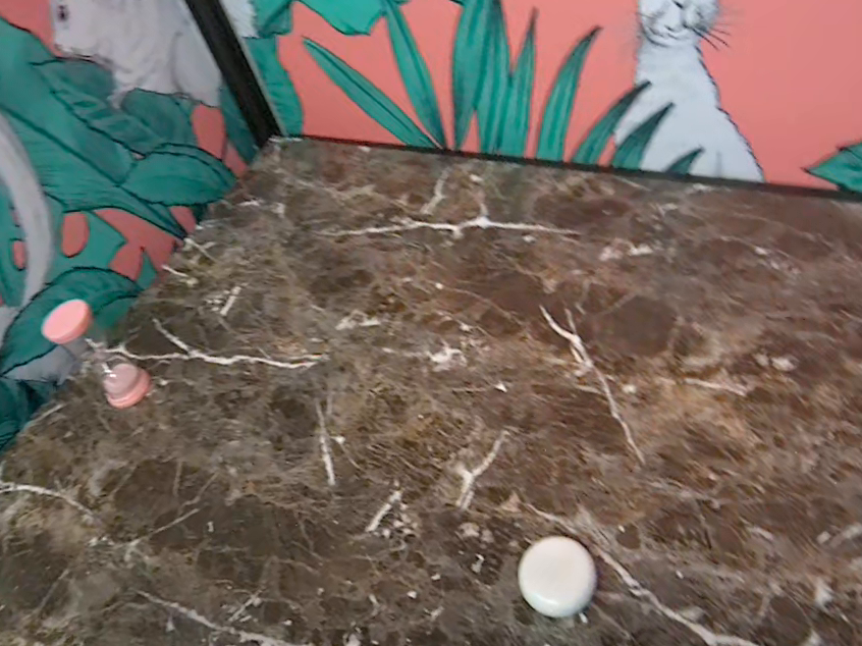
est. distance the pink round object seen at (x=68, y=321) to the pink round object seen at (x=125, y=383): 8.4 centimetres
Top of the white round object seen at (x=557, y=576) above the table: 1.9 centimetres
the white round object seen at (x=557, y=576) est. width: 5.0 centimetres
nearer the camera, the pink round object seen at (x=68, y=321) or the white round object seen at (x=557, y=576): the white round object
